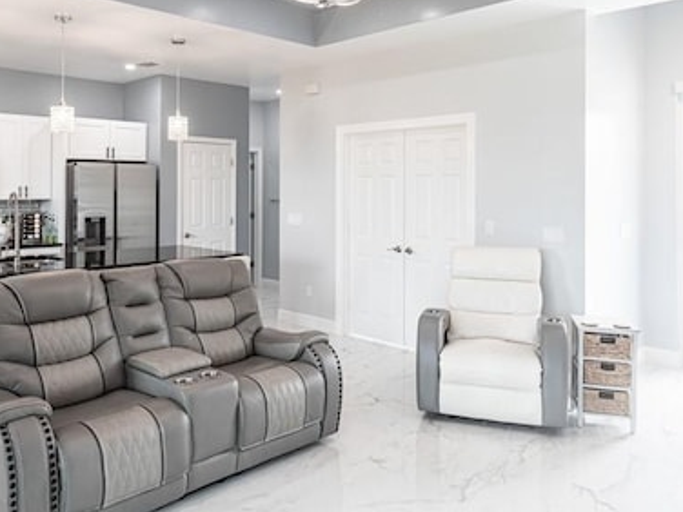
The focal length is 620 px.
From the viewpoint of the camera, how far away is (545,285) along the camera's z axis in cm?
473

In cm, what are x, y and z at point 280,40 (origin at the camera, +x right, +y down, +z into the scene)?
(-54, -189, 524)

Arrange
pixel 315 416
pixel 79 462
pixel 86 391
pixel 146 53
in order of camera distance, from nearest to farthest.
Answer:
pixel 79 462 < pixel 86 391 < pixel 315 416 < pixel 146 53

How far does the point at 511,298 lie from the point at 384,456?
152 cm

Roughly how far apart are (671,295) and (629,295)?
1.18ft

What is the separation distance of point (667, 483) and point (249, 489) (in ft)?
6.90

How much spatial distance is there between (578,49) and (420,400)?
274cm

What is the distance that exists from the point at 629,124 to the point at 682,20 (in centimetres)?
95

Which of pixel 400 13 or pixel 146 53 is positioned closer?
pixel 400 13

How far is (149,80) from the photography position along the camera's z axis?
6970mm

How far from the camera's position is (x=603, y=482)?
3.30 meters

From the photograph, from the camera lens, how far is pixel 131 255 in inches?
207

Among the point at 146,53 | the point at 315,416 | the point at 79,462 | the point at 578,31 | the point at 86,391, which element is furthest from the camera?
the point at 146,53

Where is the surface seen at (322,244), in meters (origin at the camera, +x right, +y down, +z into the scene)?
(-0.20, -0.13, 6.38)

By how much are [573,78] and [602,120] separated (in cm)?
43

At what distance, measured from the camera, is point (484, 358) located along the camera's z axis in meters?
3.94

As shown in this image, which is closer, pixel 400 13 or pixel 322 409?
pixel 322 409

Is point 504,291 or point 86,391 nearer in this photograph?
point 86,391

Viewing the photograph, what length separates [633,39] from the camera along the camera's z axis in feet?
16.7

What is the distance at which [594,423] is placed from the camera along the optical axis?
4.13 meters

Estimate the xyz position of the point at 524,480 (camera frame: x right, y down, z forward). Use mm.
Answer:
(928, 1137, 3307)

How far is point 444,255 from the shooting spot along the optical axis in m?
5.46

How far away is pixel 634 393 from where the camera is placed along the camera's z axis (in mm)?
3899
